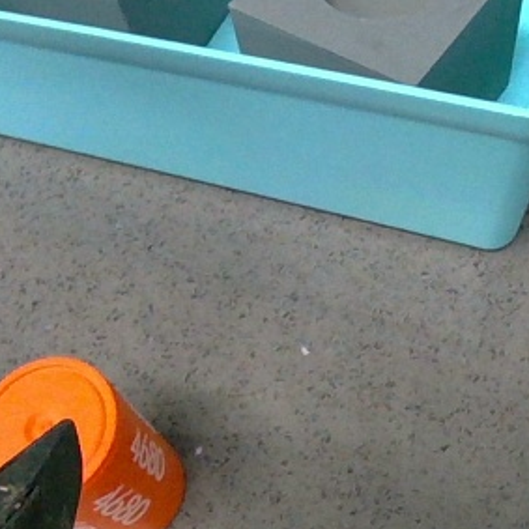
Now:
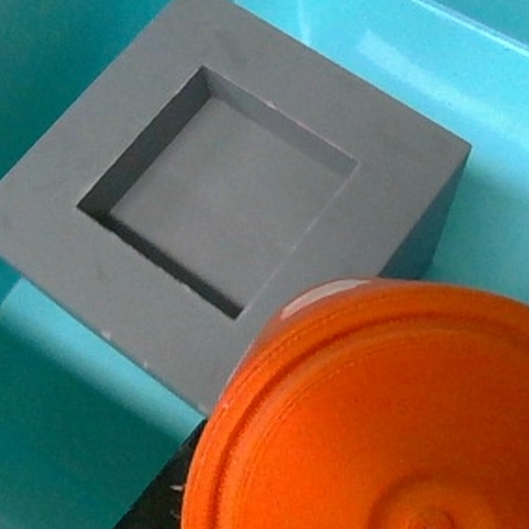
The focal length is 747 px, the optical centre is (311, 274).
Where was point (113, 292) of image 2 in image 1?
out of view
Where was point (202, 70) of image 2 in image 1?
out of view
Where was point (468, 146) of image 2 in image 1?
out of view
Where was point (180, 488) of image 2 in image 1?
on the gripper
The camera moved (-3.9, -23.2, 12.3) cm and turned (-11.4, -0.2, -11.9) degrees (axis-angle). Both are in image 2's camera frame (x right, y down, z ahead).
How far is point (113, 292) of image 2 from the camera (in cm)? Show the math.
In image 1: out of view, so can't triangulate
Depth by eye ≈ 16.8 cm
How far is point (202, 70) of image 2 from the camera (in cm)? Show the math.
In image 1: out of view, so can't triangulate
Depth by eye ≈ 18.9 cm
